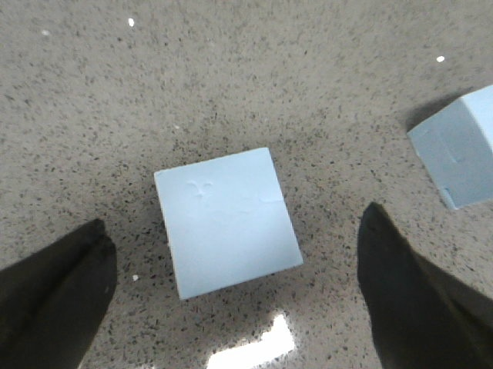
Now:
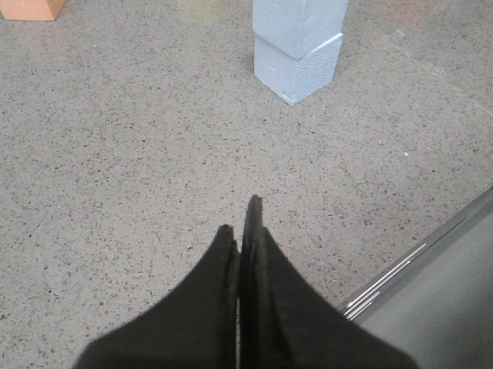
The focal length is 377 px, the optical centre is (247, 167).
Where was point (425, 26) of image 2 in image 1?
out of view
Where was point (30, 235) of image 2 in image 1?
hidden
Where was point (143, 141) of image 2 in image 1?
hidden
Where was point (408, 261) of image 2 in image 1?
out of view
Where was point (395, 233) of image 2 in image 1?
out of view
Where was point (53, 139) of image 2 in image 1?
[99, 177]
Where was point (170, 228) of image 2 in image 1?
out of view
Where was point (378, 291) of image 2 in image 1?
out of view
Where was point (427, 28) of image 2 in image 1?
out of view
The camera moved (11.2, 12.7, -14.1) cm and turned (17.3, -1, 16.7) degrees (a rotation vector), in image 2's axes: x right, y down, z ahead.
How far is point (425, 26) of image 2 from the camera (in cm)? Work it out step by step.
Same point in image 1: out of view, so can't triangulate
Depth: about 46.1 cm
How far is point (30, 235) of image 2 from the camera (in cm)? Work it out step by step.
Same point in image 1: hidden, so can't triangulate
Depth: about 30.4 cm
